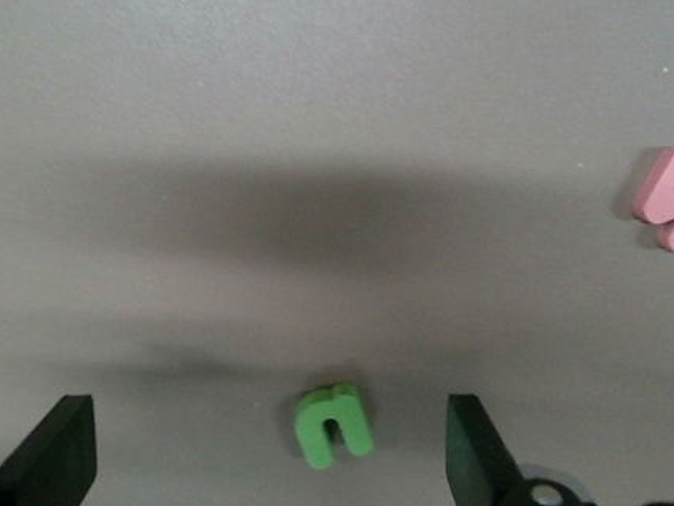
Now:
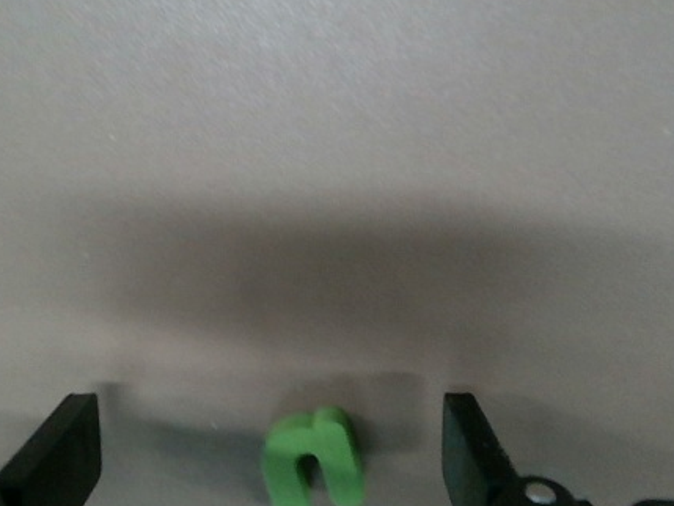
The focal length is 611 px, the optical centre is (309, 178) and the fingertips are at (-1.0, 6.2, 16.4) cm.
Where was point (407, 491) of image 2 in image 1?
[408, 443]
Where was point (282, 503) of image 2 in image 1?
[312, 455]
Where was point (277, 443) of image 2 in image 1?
[305, 412]
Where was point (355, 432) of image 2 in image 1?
[365, 400]
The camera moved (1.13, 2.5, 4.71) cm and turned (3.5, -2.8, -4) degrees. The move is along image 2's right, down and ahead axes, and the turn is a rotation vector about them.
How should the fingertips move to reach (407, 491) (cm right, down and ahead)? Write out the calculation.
Same point in image 1: (408, 443)
Lens distortion: small, but there's too little parallax to triangulate reliably
Depth ≈ 15.8 cm
Right of the camera = (x − centre x) × depth ÷ focal length = (407 − 309) × 15.8 ÷ 611 = 2.5 cm
Down from the camera = (y − centre y) × depth ÷ focal length = (491 − 178) × 15.8 ÷ 611 = 8.1 cm
Offset = (right, down, depth) − fingertips = (2.5, 8.1, 15.8) − (-1.0, 6.2, 16.4) = (3.5, 1.9, -0.6) cm
Between the fingers? no
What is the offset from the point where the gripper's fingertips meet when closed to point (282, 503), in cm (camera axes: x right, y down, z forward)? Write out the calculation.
Same point in image 1: (312, 455)
Lens distortion: small
Without the rotation = (312, 455) rotated by (-3.5, 2.8, 4) degrees = (321, 502)
Parallax in x = 321 − 282 = 39 px
Pixels from centre = 321 − 309 = 12 px
Depth = (focal length × move right − pixels from centre × move ahead) ÷ parallax = (611 × 1.13 − 12 × 4.71) ÷ 39 = (690.43 − 56.52) ÷ 39 = 633.91 ÷ 39 = 16.3 cm
Right of the camera = (x − centre x) × depth ÷ focal length = (282 − 309) × 16.3 ÷ 611 = -0.7 cm
Down from the camera = (y − centre y) × depth ÷ focal length = (503 − 178) × 16.3 ÷ 611 = 8.7 cm
Offset = (right, down, depth) − fingertips = (-0.7, 8.7, 16.3) − (-1.0, 6.2, 16.4) = (0.3, 2.5, -0.1) cm
Between the fingers? no
